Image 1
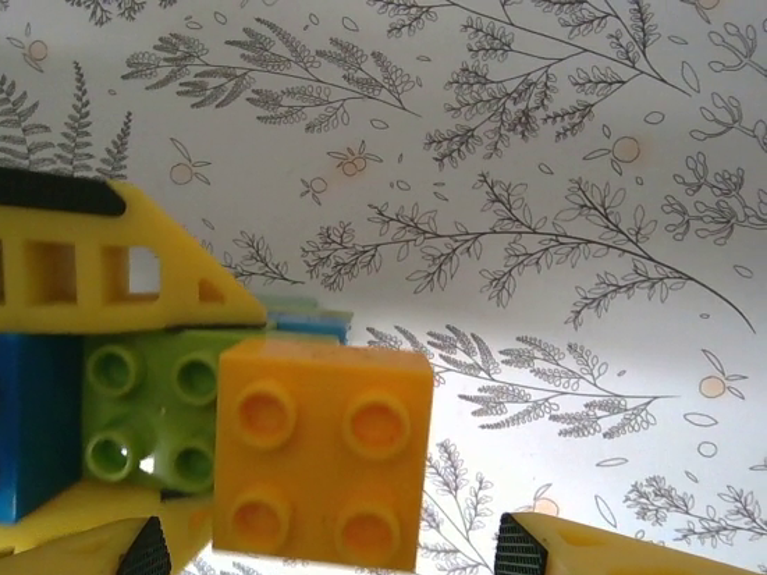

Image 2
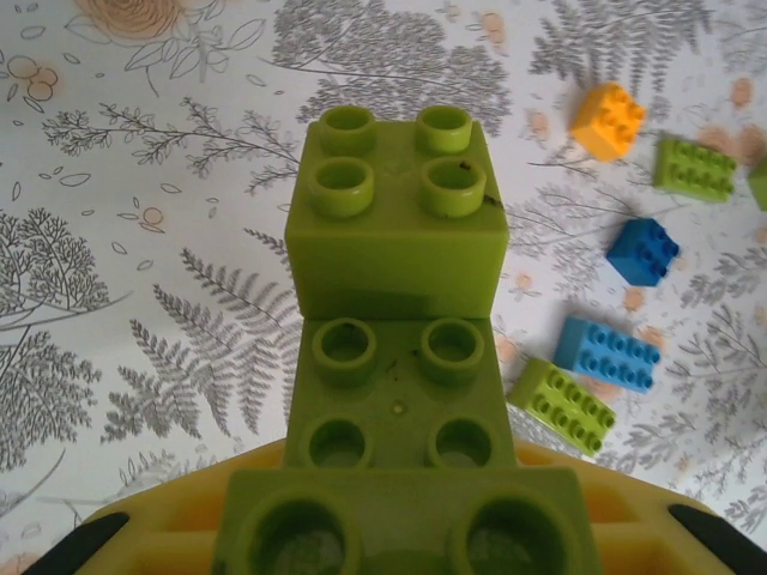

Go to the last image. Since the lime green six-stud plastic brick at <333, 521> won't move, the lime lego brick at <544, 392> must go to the left in the image to meet it.
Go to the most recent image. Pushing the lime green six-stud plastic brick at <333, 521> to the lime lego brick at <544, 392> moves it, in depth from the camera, farther
